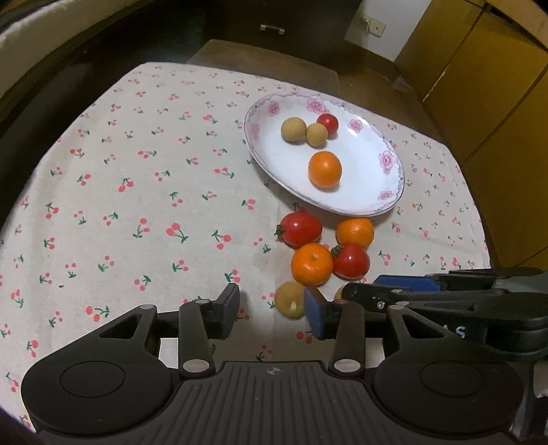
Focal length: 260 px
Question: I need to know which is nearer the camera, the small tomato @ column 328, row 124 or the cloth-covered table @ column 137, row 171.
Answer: cloth-covered table

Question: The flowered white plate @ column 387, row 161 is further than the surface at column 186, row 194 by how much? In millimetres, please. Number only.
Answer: 67

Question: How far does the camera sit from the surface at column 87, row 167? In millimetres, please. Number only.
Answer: 195

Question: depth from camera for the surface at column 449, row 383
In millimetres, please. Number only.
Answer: 45

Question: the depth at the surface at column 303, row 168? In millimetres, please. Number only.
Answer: 261

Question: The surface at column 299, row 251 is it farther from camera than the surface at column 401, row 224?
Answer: no

